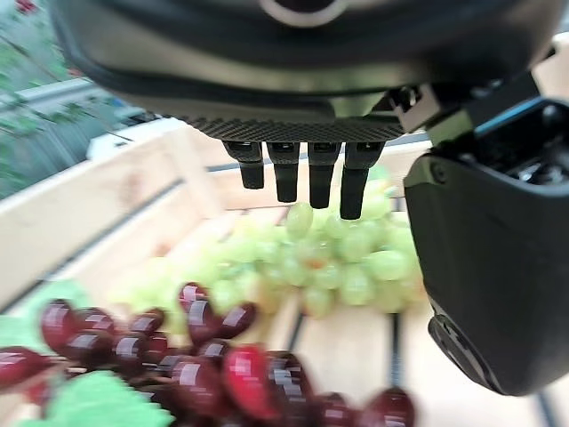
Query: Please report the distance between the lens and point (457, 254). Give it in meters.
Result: 0.069
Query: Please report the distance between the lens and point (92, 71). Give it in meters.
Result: 0.052
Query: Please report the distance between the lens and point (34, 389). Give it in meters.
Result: 0.132
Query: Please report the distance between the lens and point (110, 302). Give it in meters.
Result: 0.275
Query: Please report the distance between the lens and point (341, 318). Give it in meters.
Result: 0.186
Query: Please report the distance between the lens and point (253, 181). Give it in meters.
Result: 0.151
